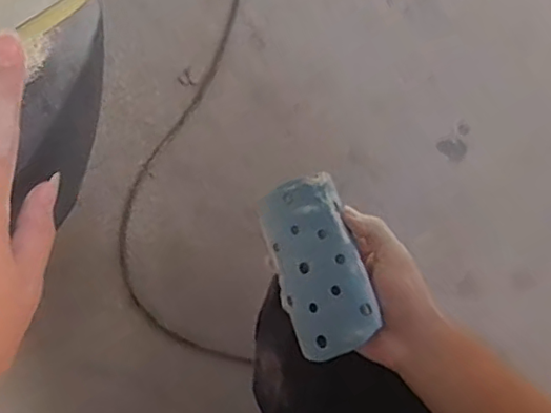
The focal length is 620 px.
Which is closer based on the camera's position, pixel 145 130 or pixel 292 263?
pixel 292 263

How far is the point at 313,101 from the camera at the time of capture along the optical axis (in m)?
0.908

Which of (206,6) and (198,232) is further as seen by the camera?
(206,6)

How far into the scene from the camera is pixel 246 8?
0.953m

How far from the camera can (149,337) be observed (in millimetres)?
824

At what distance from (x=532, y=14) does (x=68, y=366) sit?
2.774 feet

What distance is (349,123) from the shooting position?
0.916 meters

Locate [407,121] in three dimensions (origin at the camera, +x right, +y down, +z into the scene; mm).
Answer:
(188, -124, 924)

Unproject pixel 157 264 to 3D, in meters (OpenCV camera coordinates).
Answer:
(-0.164, 0.080, 0.847)

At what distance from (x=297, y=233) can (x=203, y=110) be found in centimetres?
43.7

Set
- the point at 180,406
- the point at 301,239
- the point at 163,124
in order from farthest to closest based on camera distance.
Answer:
the point at 163,124, the point at 180,406, the point at 301,239

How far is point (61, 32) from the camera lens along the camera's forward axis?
0.349 metres

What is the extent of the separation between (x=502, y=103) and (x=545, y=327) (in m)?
0.322

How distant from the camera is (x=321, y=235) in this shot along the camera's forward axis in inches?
20.43

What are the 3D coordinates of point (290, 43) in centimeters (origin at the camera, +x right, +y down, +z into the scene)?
(2.1, -24.3, 93.0)

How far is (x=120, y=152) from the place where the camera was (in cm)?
87.4

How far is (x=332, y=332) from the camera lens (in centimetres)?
50.6

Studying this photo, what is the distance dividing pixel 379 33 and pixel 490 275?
0.389 metres

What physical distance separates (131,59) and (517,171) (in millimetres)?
586

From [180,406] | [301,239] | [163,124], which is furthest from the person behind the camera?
[163,124]

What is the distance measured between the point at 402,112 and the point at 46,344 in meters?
0.587

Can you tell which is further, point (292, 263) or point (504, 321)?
point (504, 321)

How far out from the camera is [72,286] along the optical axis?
808 mm
